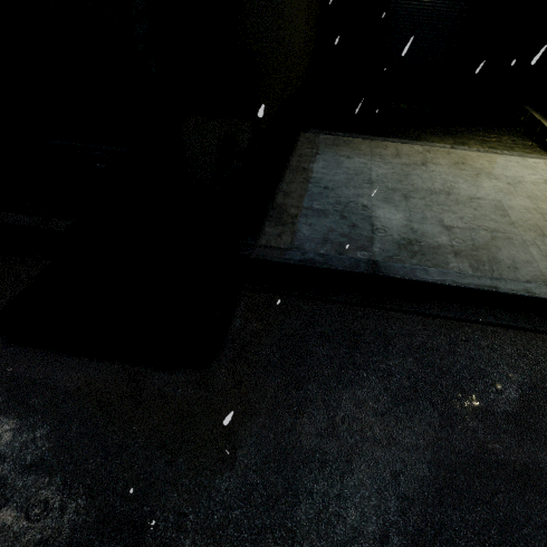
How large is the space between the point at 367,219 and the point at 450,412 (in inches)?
134

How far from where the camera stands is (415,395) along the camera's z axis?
3756 millimetres

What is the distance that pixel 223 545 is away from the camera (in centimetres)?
275

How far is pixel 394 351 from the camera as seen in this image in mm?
4222

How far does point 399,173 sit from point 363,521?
6518mm

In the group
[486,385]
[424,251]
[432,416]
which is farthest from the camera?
[424,251]

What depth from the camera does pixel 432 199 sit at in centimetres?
665

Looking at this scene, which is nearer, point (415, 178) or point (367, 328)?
point (367, 328)

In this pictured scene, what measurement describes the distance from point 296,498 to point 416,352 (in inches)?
86.7

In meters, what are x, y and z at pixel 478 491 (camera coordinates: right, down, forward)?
(1.85, 1.96, 3.02)

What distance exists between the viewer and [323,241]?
550 centimetres

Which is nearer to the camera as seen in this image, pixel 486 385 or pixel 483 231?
pixel 486 385

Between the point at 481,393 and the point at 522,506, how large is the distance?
1.12 m

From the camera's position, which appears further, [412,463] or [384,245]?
[384,245]

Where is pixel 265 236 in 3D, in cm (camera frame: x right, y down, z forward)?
(-11, -57, 558)

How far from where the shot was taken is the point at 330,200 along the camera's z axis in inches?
256

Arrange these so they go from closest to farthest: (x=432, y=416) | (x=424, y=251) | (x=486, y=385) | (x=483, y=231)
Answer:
(x=432, y=416) < (x=486, y=385) < (x=424, y=251) < (x=483, y=231)

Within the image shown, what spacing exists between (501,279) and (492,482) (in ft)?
9.24

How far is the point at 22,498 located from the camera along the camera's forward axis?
3.03 m

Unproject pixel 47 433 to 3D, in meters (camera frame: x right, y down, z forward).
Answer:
(-2.11, 1.51, 3.45)

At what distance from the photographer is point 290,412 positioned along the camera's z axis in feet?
11.8

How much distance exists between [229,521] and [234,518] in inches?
1.9

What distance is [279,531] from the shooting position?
281cm
